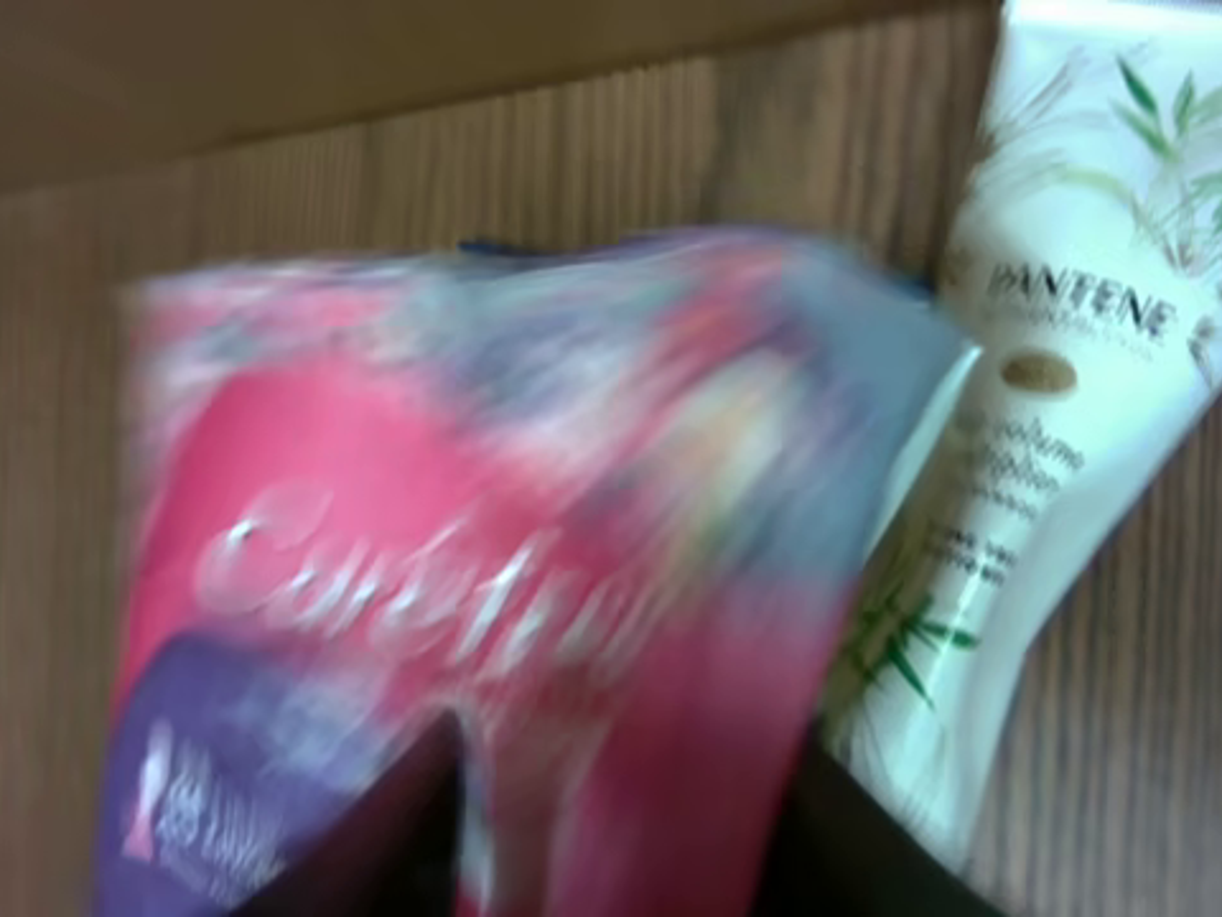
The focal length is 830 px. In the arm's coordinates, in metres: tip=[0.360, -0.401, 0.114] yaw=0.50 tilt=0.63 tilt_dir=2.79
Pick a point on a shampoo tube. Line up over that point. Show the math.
Shampoo tube: pixel (1205, 128)
Going straight down, the gripper lands at: (824, 611)
Gap right in the image ≈ 0.077 m
Gap up in the image ≈ 0.101 m
Image right, in the arm's axes = (cos(yaw), sin(yaw)) = (cos(0.50), sin(0.50)) = (0.878, 0.479)
Image up, in the arm's axes = (-sin(yaw), cos(yaw)) = (-0.479, 0.878)
Move = gap right × image right + gap up × image up = 0.077 × (0.878, 0.479) + 0.101 × (-0.479, 0.878) = (0.019, 0.126) m
New position = tip + move = (0.360, -0.401) + (0.019, 0.126) = (0.379, -0.275) m
Length of the move = √(0.019² + 0.126²) = 0.127 m
Lined up before moving (within 0.02 m)? 0.127 ≥ 0.02, so no
